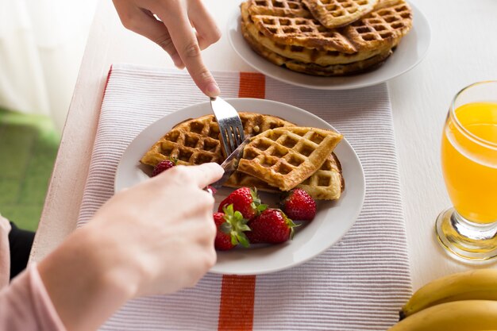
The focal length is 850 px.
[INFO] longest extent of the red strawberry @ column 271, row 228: 46 millimetres
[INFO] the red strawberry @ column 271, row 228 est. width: 33 millimetres
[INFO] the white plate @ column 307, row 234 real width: 226 millimetres
